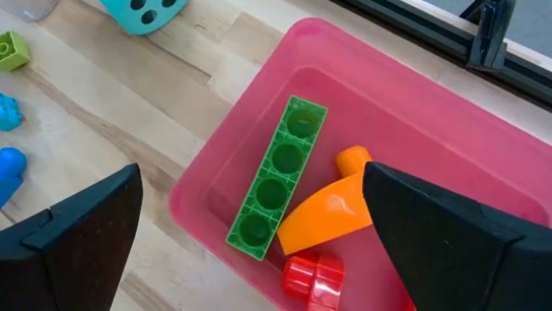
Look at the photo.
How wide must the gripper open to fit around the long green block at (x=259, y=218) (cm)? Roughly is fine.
Around 3cm
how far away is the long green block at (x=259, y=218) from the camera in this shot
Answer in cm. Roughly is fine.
Around 25cm
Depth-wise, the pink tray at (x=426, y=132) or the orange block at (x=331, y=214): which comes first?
The orange block
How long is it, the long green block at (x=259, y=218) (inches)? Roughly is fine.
Around 5in
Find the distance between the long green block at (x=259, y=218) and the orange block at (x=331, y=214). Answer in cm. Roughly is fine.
Around 5cm
